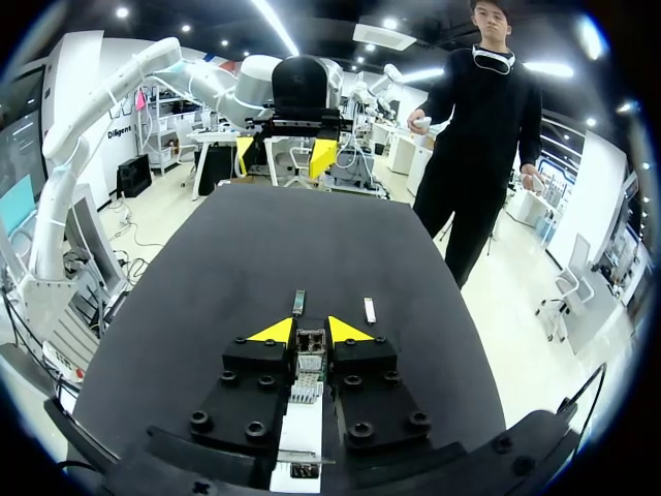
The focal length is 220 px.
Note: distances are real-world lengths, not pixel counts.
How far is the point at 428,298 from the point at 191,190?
2.875 metres

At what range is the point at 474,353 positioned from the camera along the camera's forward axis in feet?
0.881

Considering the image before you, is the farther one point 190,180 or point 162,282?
point 190,180

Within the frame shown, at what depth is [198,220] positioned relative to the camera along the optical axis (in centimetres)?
51.6

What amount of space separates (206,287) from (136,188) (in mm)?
3191

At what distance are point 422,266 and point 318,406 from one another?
1.210ft

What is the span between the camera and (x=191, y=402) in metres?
0.187

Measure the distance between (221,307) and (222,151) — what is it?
2364 millimetres

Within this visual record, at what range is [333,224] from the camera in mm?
556

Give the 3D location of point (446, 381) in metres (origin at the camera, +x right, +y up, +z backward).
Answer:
(0.192, -0.211, -0.235)

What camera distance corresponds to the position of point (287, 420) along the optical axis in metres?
0.193

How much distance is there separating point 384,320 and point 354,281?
0.324ft

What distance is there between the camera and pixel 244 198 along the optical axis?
0.628 metres

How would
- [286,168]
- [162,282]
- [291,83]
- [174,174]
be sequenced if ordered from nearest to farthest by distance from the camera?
[291,83]
[162,282]
[286,168]
[174,174]

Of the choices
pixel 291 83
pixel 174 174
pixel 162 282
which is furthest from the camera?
pixel 174 174

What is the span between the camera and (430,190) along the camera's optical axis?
0.909m

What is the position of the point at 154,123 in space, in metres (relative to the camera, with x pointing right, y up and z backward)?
(-2.767, 1.988, -2.486)

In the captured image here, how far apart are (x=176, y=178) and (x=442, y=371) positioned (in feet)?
12.070

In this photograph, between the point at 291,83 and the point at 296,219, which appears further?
the point at 296,219

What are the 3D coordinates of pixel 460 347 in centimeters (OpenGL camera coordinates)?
(24.1, -18.2, -28.3)

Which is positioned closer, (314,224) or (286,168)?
(314,224)

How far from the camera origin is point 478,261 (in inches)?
70.02

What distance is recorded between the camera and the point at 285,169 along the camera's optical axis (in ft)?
8.451
